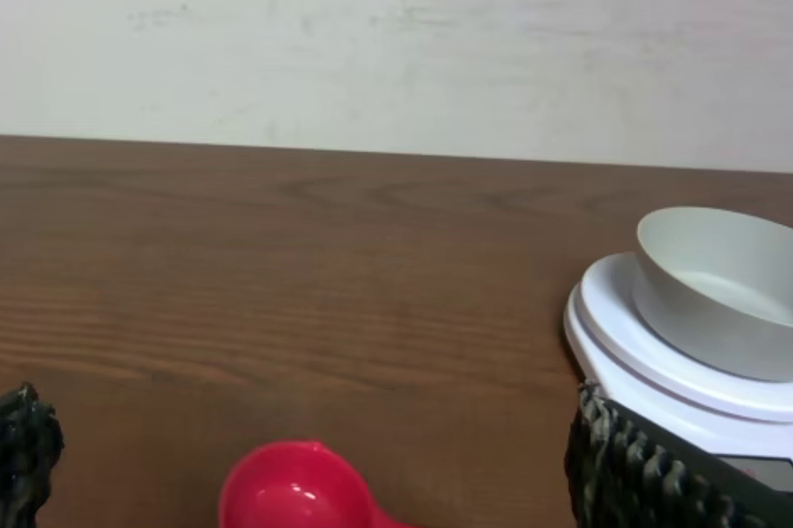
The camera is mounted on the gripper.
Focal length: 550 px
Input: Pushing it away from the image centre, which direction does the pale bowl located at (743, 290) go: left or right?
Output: right
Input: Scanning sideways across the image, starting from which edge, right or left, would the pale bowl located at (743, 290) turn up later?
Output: left
